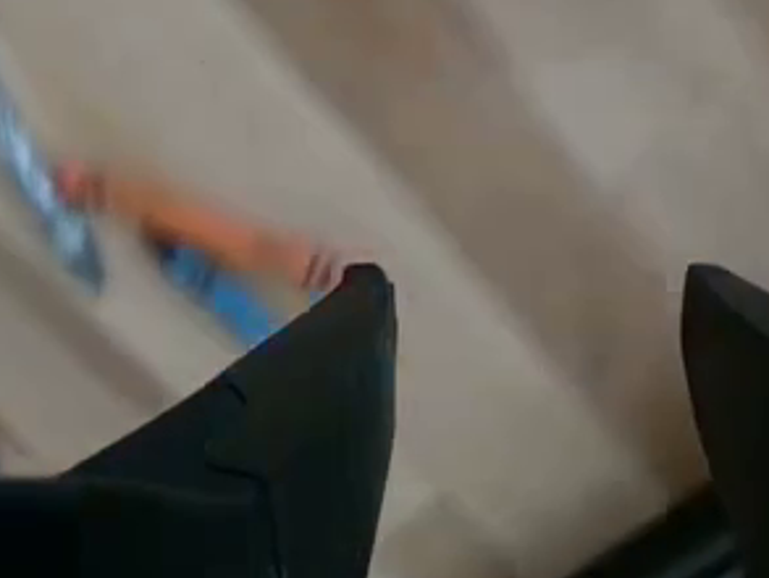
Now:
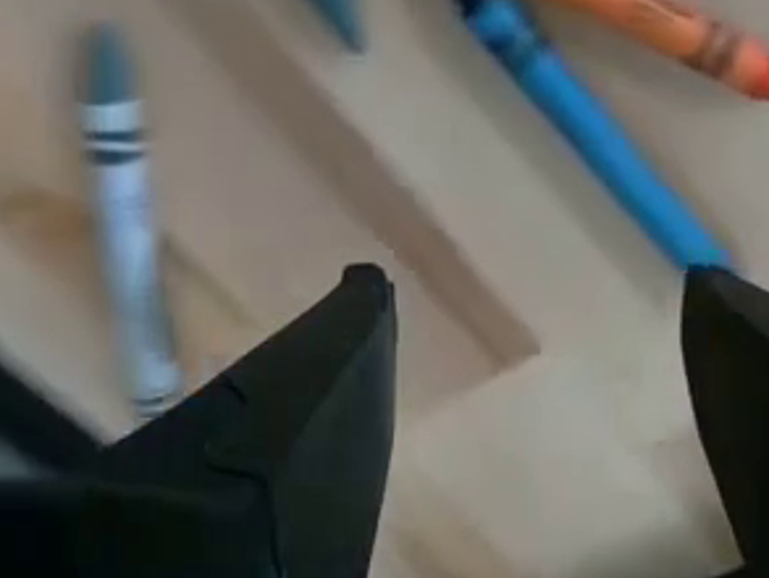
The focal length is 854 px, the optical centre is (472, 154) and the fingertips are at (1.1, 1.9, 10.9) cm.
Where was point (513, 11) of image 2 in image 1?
[192, 255]
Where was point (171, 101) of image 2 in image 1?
out of view
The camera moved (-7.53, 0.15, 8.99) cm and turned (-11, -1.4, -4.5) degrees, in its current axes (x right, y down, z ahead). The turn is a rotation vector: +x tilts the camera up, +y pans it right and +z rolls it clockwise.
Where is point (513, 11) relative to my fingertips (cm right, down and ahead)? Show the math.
Same point in image 1: (192, 255)
Lens distortion: small
Corrected for the turn = (192, 255) rotated by (11, 1.4, 4.5) degrees = (215, 69)
Parallax in x = 215 - 513 = -298 px
Pixels from centre = 215 - 472 = -257 px
Depth = (focal length * move right - pixels from centre * move ahead) / parallax = (854 * (-7.53) - (-257) * 8.99) / (-298) = (-6430.62 - (-2310.43)) / (-298) = -4120.19 / (-298) = 13.8 cm
Right of the camera = (x - centre x) * depth / focal length = (513 - 472) * 13.8 / 854 = 0.7 cm
Down from the camera = (y - centre y) * depth / focal length = (11 - 154) * 13.8 / 854 = -2.3 cm
Offset = (right, down, depth) - fingertips = (0.7, -2.3, 13.8) - (1.1, 1.9, 10.9) = (-0.4, -4.2, 2.9) cm
Between the fingers? no
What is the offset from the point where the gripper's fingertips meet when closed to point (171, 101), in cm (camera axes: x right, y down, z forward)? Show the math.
Same point in image 1: out of view, so can't triangulate
Depth ~ 15.0 cm
Right of the camera = (x - centre x) * depth / focal length = (171 - 472) * 15.0 / 854 = -5.3 cm
Down from the camera = (y - centre y) * depth / focal length = (101 - 154) * 15.0 / 854 = -0.9 cm
Offset = (right, down, depth) - fingertips = (-5.3, -0.9, 15.0) - (1.1, 1.9, 10.9) = (-6.4, -2.8, 4.1) cm
Between the fingers? no
